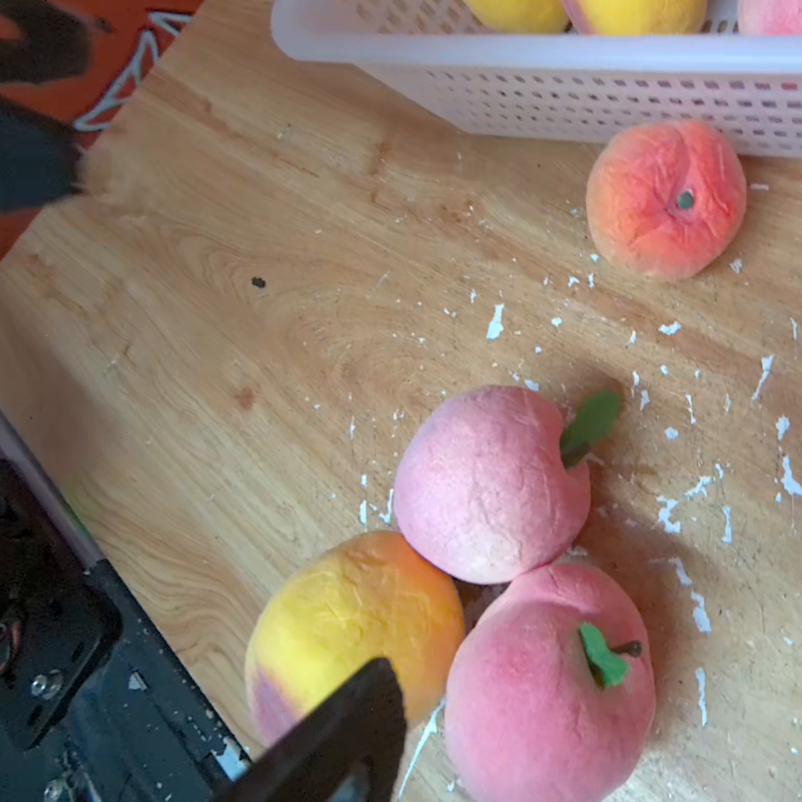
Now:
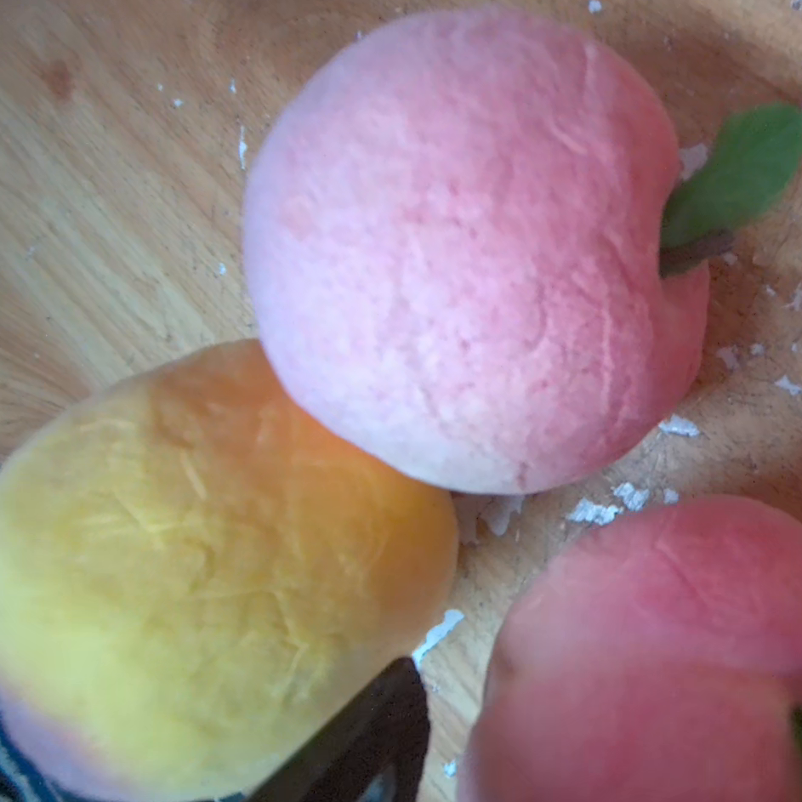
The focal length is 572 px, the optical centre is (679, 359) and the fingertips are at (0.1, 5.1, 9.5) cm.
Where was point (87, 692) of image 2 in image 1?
[310, 688]
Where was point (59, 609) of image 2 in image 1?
[304, 651]
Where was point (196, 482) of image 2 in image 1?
[359, 600]
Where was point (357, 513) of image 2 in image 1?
[419, 620]
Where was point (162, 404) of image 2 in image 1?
[345, 565]
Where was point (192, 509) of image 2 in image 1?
[356, 611]
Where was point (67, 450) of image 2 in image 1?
[307, 584]
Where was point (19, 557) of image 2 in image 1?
[291, 628]
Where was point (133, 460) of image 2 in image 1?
[334, 589]
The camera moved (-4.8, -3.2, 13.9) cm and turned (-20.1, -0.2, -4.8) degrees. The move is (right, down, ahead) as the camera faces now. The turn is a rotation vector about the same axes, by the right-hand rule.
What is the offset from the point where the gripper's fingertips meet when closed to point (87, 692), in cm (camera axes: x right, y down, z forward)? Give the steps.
Same point in image 1: (310, 688)
Lens distortion: small, but non-square pixels can throw off triangulation
Depth ~ 8.1 cm
Right of the camera ~ -8.4 cm
Down from the camera ~ 4.4 cm
Offset = (right, down, depth) - fingertips = (-8.4, 4.4, 8.1) - (0.1, 5.1, 9.5) = (-8.5, -0.7, -1.4) cm
If I closed now, would that point be between the fingertips? no
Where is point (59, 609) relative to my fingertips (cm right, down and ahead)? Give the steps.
Same point in image 1: (304, 651)
Lens distortion: small
Corrected for the turn = (304, 651) rotated by (20.1, 0.2, 4.8) degrees = (329, 401)
Disparity in x = 329 - 59 = 270 px
Pixels from centre = 329 - 679 = -350 px
Depth = (focal length * move right - pixels from centre * move ahead) / disparity = (572 * (-4.8) - (-350) * 13.9) / 270 = (-2745.6 - (-4865)) / 270 = 2119.4 / 270 = 7.8 cm
Right of the camera ~ -8.5 cm
Down from the camera ~ 3.2 cm
Offset = (right, down, depth) - fingertips = (-8.5, 3.2, 7.8) - (0.1, 5.1, 9.5) = (-8.6, -1.9, -1.7) cm
If I closed now, would that point be between the fingertips? no
